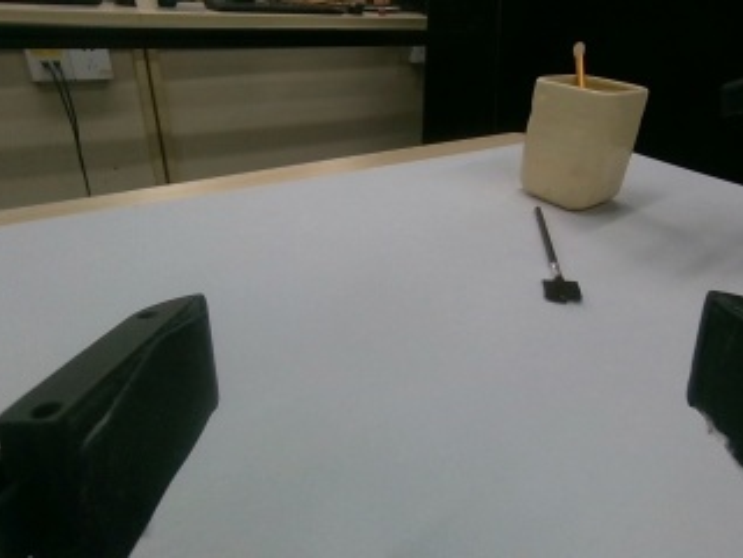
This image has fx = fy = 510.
What does the beige cup at (583, 122) measure across (m)? A rough figure will do. 0.10
